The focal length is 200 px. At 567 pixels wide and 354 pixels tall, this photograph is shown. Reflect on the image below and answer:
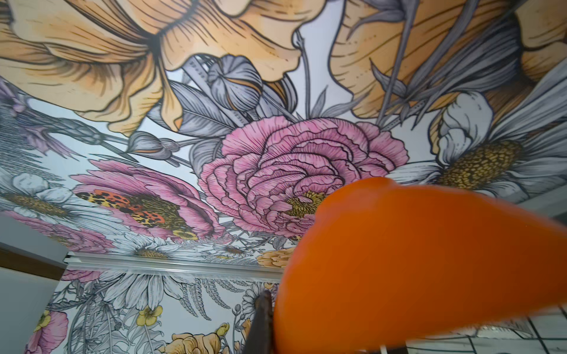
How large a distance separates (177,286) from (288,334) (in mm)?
757

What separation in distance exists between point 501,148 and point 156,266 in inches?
33.71

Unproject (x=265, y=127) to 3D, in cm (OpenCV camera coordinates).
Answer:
(-1.3, -6.3, 22.0)

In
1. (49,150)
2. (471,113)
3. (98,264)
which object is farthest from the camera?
(98,264)

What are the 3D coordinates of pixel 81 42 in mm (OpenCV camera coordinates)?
(-158, -110, 161)

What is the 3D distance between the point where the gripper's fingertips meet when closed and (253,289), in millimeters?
704

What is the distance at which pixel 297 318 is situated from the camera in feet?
0.203

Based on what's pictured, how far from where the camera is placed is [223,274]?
70.9cm

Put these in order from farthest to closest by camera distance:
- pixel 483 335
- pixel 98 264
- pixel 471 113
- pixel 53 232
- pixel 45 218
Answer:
pixel 98 264 → pixel 53 232 → pixel 45 218 → pixel 483 335 → pixel 471 113

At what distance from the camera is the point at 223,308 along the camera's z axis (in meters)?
0.679

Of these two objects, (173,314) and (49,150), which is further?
(173,314)

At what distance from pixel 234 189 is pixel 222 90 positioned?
0.165 meters

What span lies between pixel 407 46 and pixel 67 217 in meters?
0.662

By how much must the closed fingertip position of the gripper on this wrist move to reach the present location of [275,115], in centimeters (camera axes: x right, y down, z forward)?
(-0.2, -12.1, 11.3)

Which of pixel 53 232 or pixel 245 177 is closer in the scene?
pixel 245 177

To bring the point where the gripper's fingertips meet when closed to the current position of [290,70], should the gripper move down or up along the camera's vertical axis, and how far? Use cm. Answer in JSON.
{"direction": "up", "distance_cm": 14.4}

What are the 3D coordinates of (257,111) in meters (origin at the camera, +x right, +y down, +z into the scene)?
(-0.021, -0.074, 0.204)

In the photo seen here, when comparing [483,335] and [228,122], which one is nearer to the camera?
[228,122]

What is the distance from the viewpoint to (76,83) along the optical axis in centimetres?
18.9

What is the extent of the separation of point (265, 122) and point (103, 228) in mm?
527

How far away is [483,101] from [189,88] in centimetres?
27.2

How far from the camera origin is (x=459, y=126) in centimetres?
20.4

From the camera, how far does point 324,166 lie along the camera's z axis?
0.268 metres

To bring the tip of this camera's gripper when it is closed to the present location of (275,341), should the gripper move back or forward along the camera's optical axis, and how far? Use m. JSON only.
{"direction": "back", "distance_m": 0.029}

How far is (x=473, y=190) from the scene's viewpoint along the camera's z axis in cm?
29.5

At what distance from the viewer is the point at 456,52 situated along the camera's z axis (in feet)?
0.498

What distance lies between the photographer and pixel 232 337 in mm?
645
